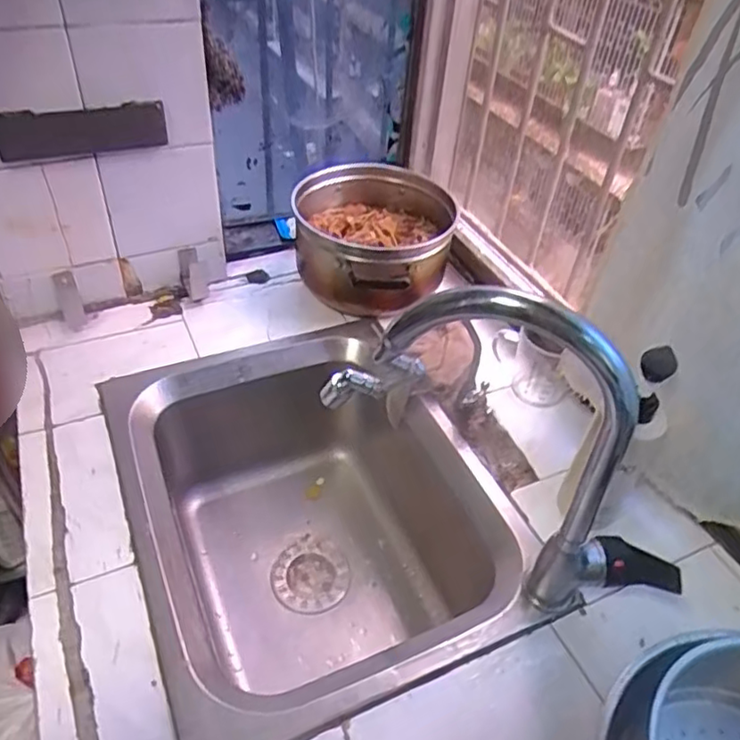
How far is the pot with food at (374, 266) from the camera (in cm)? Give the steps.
Endpoints: (292, 211), (458, 211)
Real size ≈ 25.0 cm
Size in pixels = 458 - 292 = 166 px
Focal length ≈ 630 px
Distance = focal length * real size / size in pixels = 630 * 25.0 / 166 = 94.9 cm
